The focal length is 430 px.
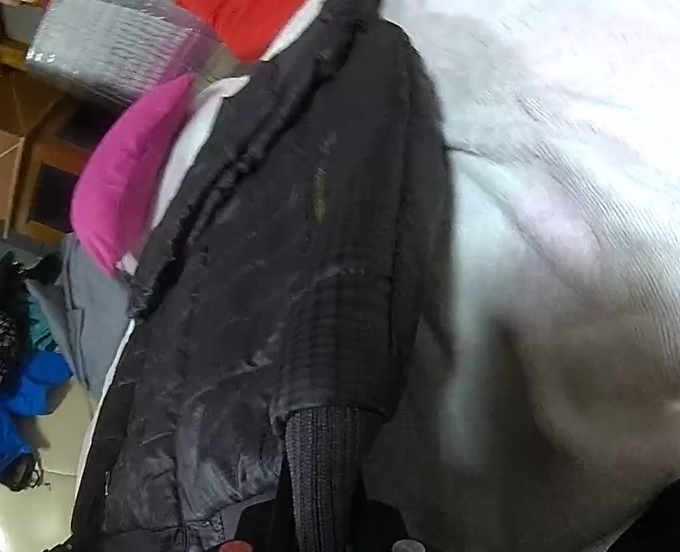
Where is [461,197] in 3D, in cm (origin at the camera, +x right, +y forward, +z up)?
(5.5, 19.0, 3.7)

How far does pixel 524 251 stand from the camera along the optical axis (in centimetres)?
15.4

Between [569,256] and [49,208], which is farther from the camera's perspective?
[49,208]

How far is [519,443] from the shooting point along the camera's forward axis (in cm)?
12.5

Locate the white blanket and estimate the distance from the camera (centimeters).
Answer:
[619,157], 13.0 centimeters

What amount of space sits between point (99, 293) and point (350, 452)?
3.036 feet

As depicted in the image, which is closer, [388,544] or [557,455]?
[388,544]

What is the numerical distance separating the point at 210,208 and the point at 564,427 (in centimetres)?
36.8

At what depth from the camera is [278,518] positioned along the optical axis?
85mm

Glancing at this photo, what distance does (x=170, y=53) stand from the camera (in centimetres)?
100.6

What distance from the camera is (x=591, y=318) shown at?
4.82 inches

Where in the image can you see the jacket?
(265,254)

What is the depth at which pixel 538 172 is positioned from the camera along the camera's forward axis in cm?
16.1

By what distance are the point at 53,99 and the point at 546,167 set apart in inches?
53.62

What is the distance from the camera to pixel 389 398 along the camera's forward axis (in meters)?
0.11

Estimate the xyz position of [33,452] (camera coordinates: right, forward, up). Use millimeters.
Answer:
(-664, 691, -354)

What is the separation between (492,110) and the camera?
19.4 cm

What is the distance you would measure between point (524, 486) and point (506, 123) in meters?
0.15
